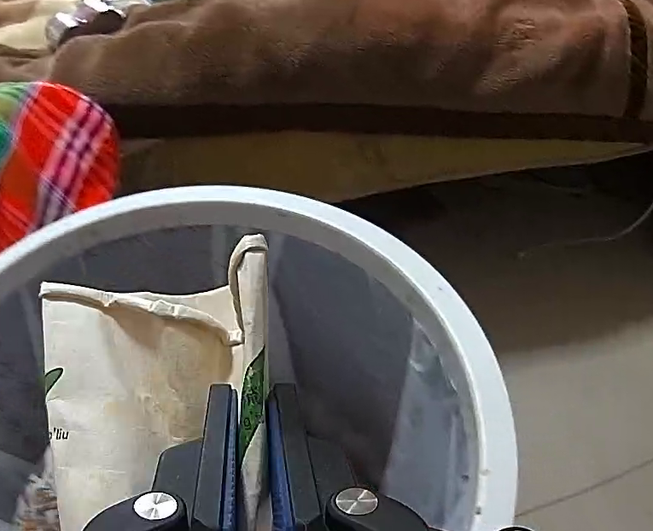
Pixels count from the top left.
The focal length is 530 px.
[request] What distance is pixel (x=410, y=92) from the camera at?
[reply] Pixel (x=410, y=92) sits about 56.4 cm away.
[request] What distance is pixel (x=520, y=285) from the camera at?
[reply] Pixel (x=520, y=285) sits about 83.5 cm away.
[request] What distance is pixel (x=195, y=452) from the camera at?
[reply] Pixel (x=195, y=452) sits about 8.9 cm away.
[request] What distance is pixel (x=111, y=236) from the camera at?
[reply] Pixel (x=111, y=236) sits about 22.7 cm away.
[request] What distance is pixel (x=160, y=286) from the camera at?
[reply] Pixel (x=160, y=286) sits about 24.6 cm away.
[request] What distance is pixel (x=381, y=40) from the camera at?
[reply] Pixel (x=381, y=40) sits about 53.4 cm away.
